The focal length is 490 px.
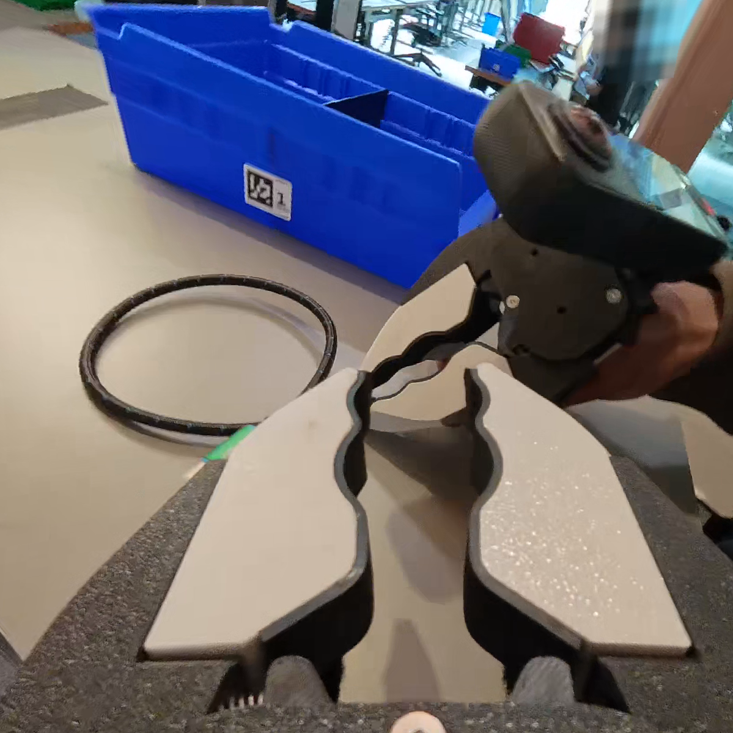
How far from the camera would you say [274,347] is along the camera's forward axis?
1.011ft

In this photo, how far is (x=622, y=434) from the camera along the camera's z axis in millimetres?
308

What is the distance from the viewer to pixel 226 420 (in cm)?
25.8

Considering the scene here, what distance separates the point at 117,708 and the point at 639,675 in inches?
2.40

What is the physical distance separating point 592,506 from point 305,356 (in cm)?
24.3

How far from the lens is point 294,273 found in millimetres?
373

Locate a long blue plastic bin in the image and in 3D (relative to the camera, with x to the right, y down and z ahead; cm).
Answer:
(291,153), at (-4.7, -14.3, 36.5)

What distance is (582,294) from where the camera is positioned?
195 mm

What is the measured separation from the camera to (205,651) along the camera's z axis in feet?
0.202

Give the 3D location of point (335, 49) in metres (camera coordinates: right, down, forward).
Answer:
(-0.023, -0.299, 0.514)

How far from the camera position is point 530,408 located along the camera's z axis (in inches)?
4.10

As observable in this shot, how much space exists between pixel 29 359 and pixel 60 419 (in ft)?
0.150

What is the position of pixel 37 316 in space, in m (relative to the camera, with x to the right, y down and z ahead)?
(-0.173, -0.023, 0.290)

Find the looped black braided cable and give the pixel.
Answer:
(209, 349)

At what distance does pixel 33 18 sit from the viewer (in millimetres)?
1968

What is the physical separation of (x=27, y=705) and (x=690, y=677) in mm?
78
